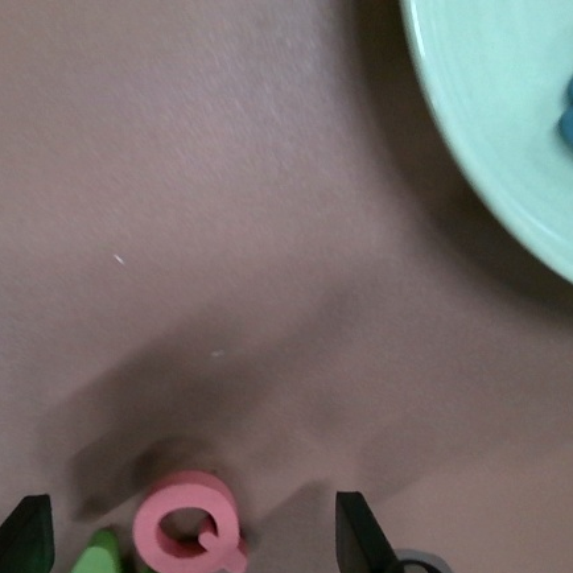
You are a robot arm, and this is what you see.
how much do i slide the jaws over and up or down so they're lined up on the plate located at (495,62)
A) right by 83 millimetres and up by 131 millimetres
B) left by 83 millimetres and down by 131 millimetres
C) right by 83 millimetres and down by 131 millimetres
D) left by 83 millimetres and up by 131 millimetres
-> A
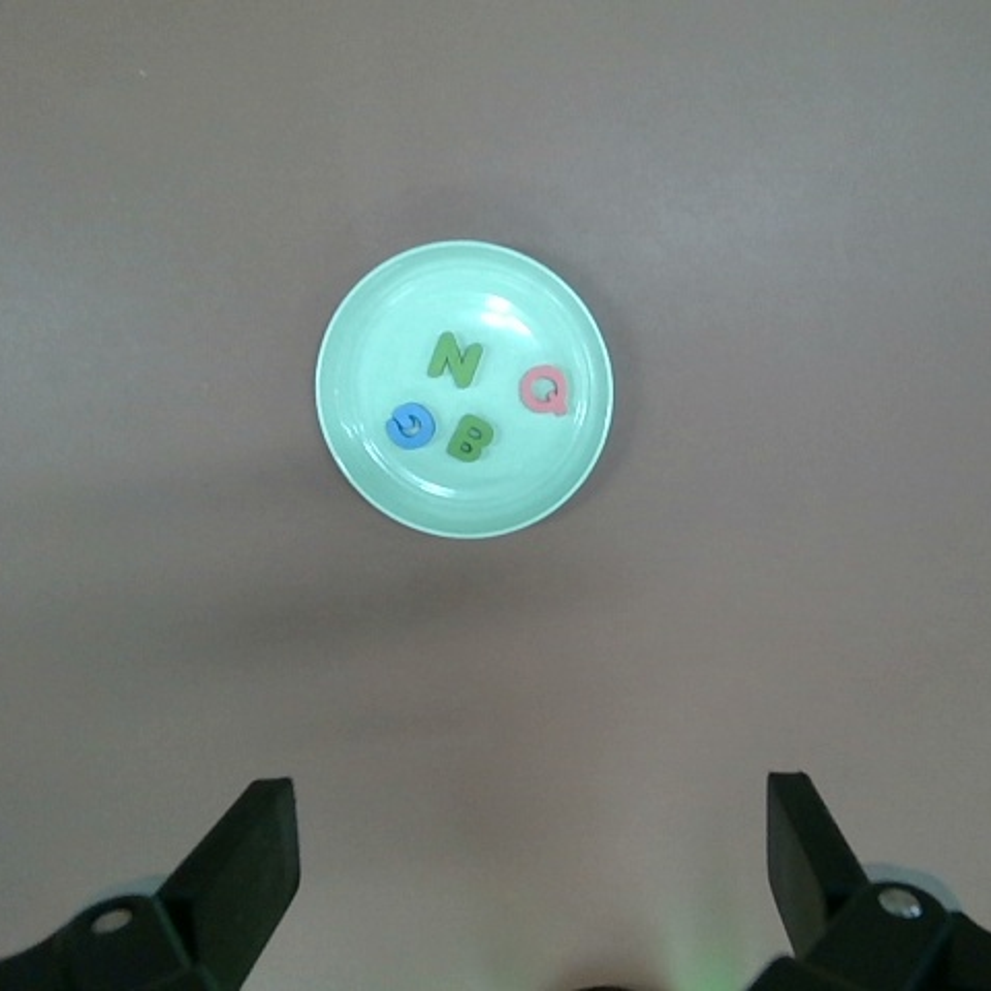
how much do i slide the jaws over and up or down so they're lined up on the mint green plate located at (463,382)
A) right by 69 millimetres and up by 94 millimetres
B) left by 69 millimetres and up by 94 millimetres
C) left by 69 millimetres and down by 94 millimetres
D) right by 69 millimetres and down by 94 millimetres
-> B
